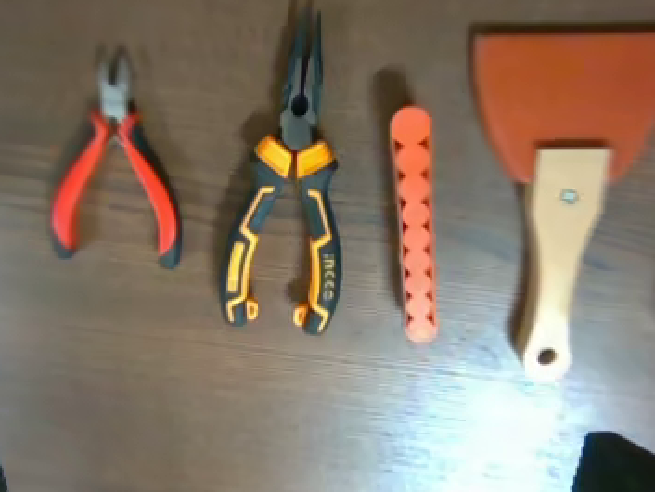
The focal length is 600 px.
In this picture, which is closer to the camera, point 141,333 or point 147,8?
point 147,8

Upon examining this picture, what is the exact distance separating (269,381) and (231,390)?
24 millimetres

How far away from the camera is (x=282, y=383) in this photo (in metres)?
0.354

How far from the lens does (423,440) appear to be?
0.369 metres

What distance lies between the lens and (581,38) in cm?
29.3

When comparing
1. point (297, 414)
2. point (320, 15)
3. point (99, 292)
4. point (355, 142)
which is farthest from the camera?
point (297, 414)

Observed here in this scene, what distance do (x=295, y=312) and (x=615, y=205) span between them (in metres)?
0.177

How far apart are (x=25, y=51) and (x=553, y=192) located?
274 millimetres

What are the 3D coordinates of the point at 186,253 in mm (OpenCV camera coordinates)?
(-78, 4, 327)

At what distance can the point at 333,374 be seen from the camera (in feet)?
1.159

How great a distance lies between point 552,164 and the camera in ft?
0.986

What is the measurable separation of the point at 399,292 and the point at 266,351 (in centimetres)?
8.4

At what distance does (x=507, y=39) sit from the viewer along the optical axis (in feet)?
0.958

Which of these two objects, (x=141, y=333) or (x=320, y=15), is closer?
(x=320, y=15)

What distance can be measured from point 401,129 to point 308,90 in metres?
0.048

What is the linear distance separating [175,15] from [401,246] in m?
0.160

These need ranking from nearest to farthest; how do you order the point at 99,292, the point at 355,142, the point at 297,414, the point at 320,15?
the point at 320,15, the point at 355,142, the point at 99,292, the point at 297,414

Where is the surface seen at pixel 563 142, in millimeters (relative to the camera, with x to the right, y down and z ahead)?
(115, -51, 303)

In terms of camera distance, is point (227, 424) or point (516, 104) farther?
point (227, 424)

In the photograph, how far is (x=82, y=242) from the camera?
1.063 feet

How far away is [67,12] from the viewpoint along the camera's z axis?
287 mm

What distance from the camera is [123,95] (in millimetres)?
291

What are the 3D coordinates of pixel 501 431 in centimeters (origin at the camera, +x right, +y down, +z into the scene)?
(10.3, 11.1, 36.8)
